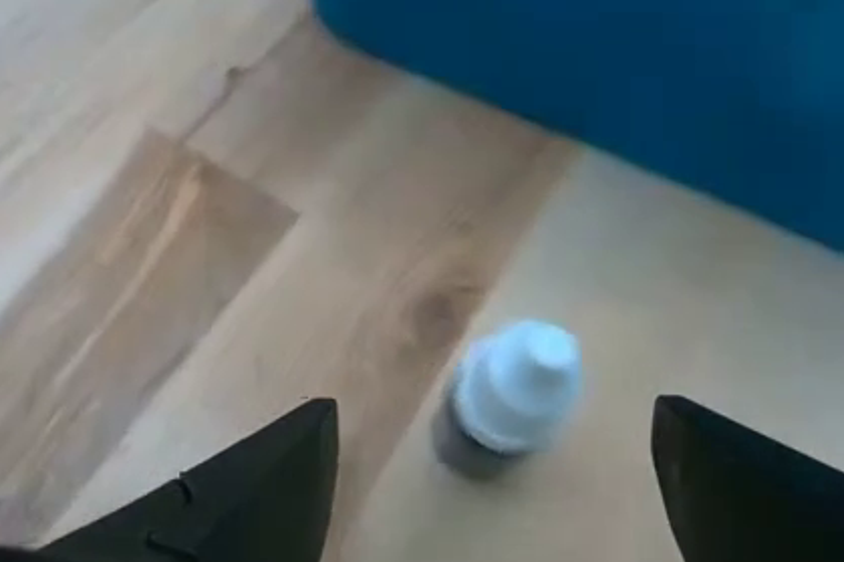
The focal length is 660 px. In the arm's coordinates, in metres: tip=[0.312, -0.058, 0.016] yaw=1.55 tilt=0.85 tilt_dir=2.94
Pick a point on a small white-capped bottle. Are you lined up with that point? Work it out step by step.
Small white-capped bottle: pixel (510, 395)
Where the gripper would land if lowered straight down: (502, 431)
Offset right in the picture ≈ -0.004 m
Offset up in the picture ≈ -0.001 m
Picture right, in the arm's axes = (cos(yaw), sin(yaw)) = (cos(1.55), sin(1.55)) = (0.021, 1.000)
Picture up, in the arm's axes = (-sin(yaw), cos(yaw)) = (-1.000, 0.021)
Move = offset right × picture right + offset up × picture up = -0.004 × (0.021, 1.000) + (-0.001) × (-1.000, 0.021) = (0.001, -0.004) m
New position = tip + move = (0.312, -0.058) + (0.001, -0.004) = (0.313, -0.062) m
Distance to move = √(0.001² + (-0.004)²) = 0.004 m
Lined up (within 0.02 m)? 0.004 < 0.02, so yes
